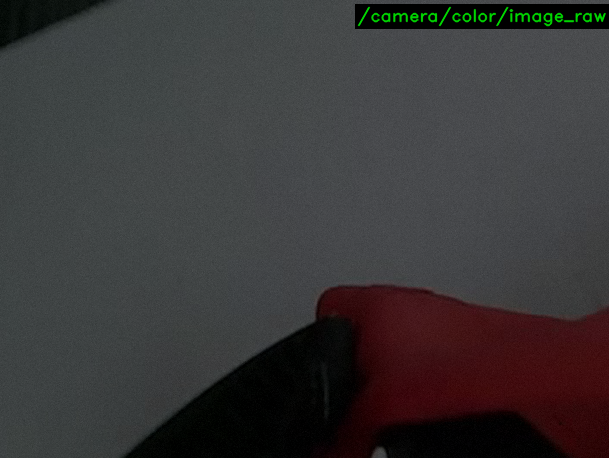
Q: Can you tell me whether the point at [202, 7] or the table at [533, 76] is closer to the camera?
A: the table at [533, 76]
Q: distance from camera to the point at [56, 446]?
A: 45.9 centimetres
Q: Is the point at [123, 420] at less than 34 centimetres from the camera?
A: no
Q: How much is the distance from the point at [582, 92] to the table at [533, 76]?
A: 2.9 centimetres
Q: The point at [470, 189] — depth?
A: 39.8 centimetres
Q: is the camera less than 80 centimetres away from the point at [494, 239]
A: yes
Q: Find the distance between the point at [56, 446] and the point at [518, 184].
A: 29.6 centimetres
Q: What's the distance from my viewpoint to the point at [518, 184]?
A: 38.6 centimetres
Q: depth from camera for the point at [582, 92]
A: 38.9 centimetres
